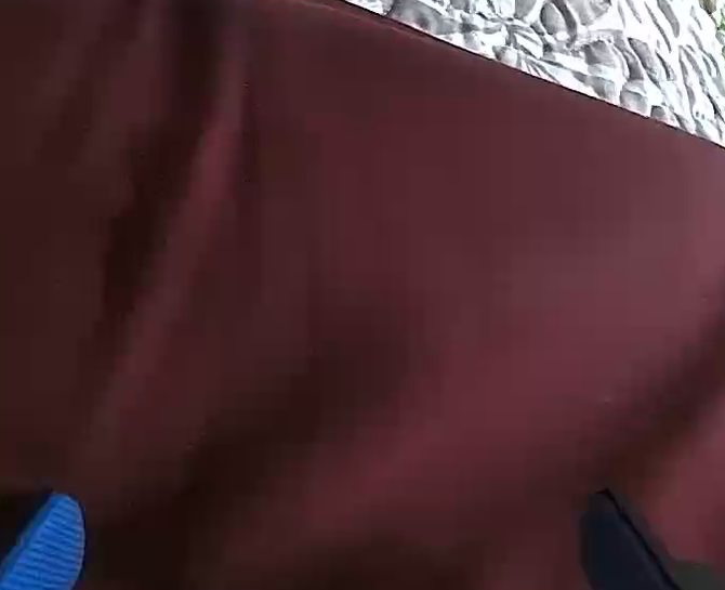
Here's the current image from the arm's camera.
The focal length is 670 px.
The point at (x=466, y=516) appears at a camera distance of 0.136m.
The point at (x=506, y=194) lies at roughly 0.163m from the camera.
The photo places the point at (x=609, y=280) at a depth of 0.169m.
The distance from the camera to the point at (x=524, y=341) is 0.152m.
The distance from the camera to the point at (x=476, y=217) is 0.157m.
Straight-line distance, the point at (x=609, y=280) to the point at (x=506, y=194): 0.037m.
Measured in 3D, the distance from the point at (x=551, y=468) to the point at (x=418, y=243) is 0.061m.
